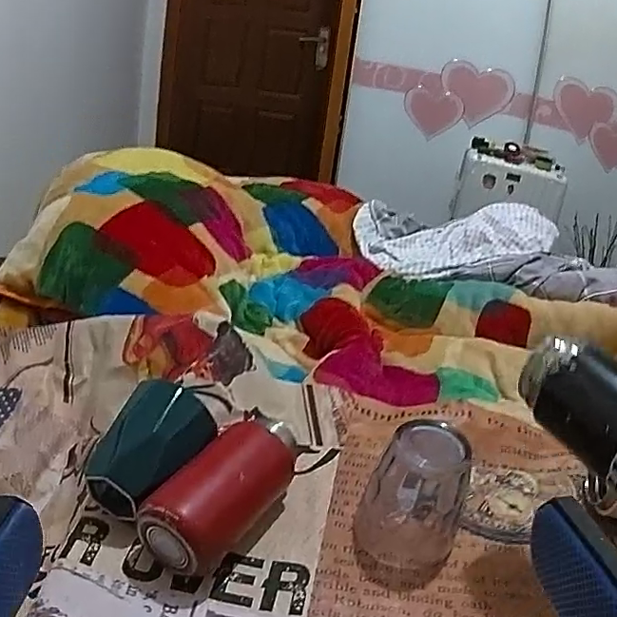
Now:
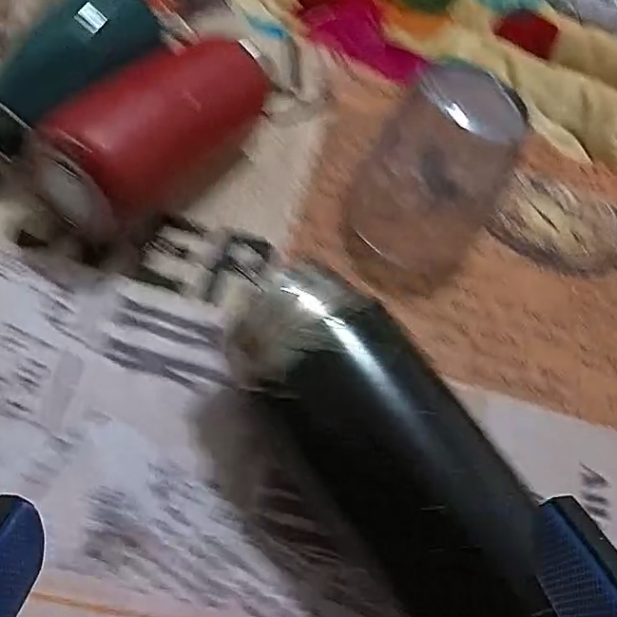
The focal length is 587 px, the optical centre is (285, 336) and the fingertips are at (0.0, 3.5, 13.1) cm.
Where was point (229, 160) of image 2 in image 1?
[271, 509]
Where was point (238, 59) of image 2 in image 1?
[270, 440]
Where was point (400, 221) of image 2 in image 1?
[394, 539]
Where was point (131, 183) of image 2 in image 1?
[208, 539]
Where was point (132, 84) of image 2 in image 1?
[202, 470]
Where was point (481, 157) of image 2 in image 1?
[445, 487]
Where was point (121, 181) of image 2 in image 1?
[201, 538]
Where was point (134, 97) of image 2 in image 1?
[205, 480]
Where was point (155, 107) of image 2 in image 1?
[219, 485]
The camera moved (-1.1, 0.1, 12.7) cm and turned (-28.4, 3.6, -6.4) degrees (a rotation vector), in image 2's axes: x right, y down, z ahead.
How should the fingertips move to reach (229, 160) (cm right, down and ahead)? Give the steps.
Same point in image 1: (271, 509)
Lens distortion: too large to triangulate
Depth ≈ 27.9 cm
Right of the camera ≈ -2.7 cm
Down from the camera ≈ -8.7 cm
Offset = (right, down, depth) - fingertips = (-2.7, -8.7, 27.9) - (0.0, 3.5, 13.1) = (-2.7, -12.2, 14.8) cm
Between the fingers? no
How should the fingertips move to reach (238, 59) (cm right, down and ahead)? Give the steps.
Same point in image 1: (270, 440)
Lens distortion: too large to triangulate
Depth ≈ 25.2 cm
Right of the camera ≈ -2.2 cm
Down from the camera ≈ -13.0 cm
Offset = (right, down, depth) - fingertips = (-2.2, -13.0, 25.2) - (0.0, 3.5, 13.1) = (-2.2, -16.5, 12.1) cm
Between the fingers? no
